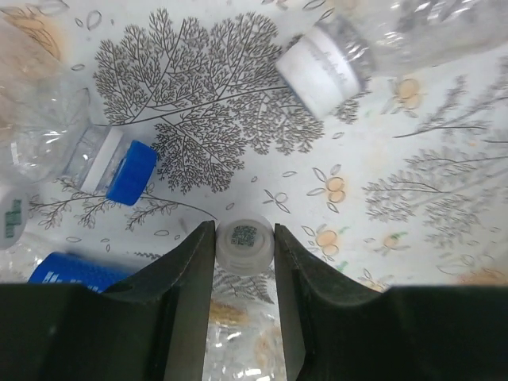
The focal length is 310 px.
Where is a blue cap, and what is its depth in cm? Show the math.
Position in the image: (136, 167)
Endpoints: (119, 202), (147, 146)
Size in pixels = sqrt((147 - 119)**2 + (202 - 146)**2) = 63 px
Physical size ~ 2.8 cm
Distance = focal length * physical size / size in pixels = 310 * 2.8 / 63 = 13.8 cm
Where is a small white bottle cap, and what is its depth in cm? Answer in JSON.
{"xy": [13, 198], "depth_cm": 13.7}
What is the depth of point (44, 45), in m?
0.14
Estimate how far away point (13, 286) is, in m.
0.04
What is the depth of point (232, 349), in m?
0.23
